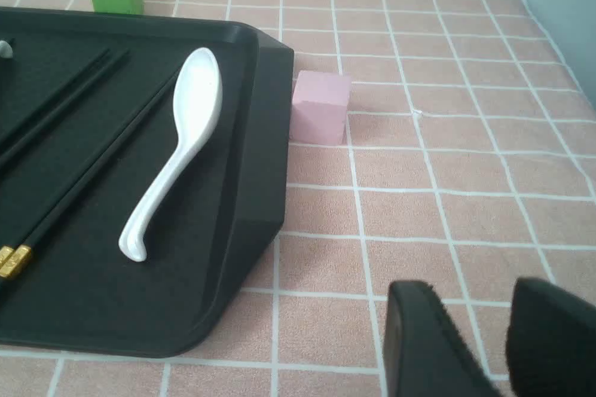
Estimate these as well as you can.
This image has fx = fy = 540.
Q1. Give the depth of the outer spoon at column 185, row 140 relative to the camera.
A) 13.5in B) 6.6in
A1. A)

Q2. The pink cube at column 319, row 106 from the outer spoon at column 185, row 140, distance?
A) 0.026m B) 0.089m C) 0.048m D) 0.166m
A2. B)

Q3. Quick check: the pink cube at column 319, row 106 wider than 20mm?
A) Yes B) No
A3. A)

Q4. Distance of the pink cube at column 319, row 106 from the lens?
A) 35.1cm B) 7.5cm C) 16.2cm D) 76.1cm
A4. A)

